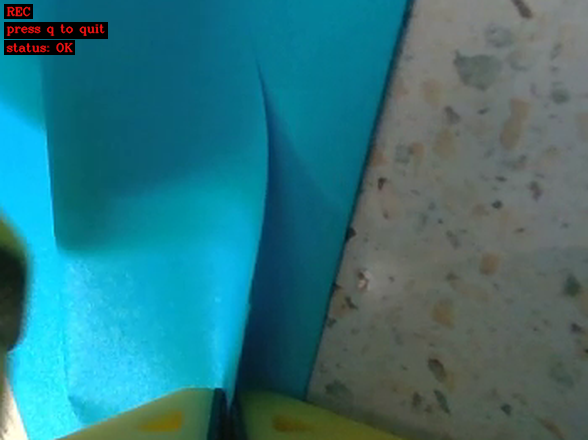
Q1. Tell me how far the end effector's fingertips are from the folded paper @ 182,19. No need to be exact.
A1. Roughly 6cm.

